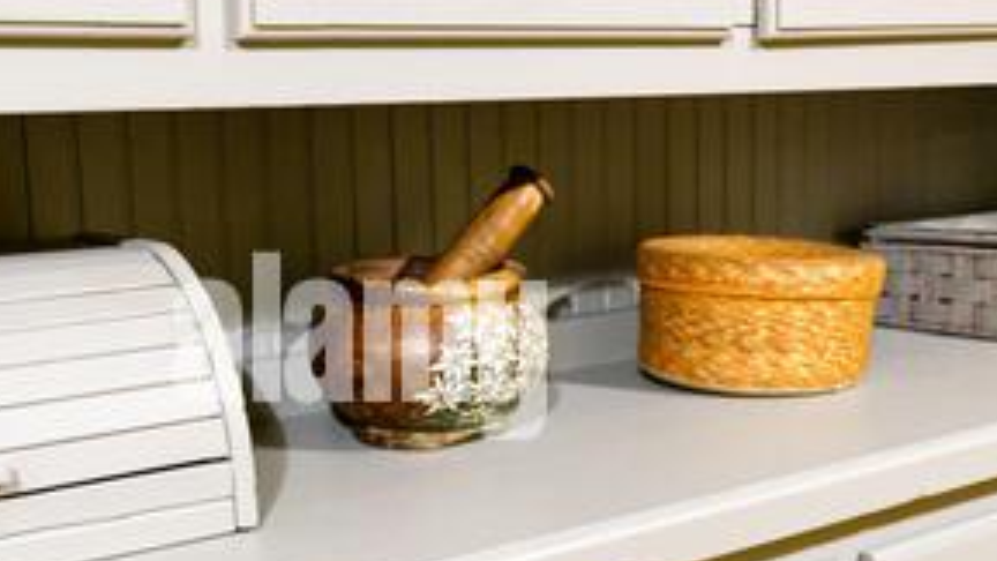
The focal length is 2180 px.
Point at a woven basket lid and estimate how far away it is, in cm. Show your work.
Position in the image: (759, 268)
Edges: (638, 261), (884, 275)
Size in the image = √((884 − 638)² + (275 − 261)²) = 246 px
True size ≈ 19.0 cm
Depth = focal length × true size / size in the image = 2180 × 19.0 / 246 = 168.4 cm
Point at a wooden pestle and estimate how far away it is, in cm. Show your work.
Position in the image: (496, 230)
Edges: (441, 282), (541, 178)
Size in the image = √((541 − 441)² + (282 − 178)²) = 144 px
True size ≈ 10.2 cm
Depth = focal length × true size / size in the image = 2180 × 10.2 / 144 = 154.4 cm
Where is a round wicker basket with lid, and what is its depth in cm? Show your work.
Position in the image: (756, 313)
Edges: (645, 309), (874, 316)
Size in the image = √((874 − 645)² + (316 − 309)²) = 229 px
True size ≈ 17.7 cm
Depth = focal length × true size / size in the image = 2180 × 17.7 / 229 = 168.5 cm
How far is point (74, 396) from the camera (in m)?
1.33
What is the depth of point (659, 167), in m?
1.94
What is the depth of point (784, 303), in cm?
167.5
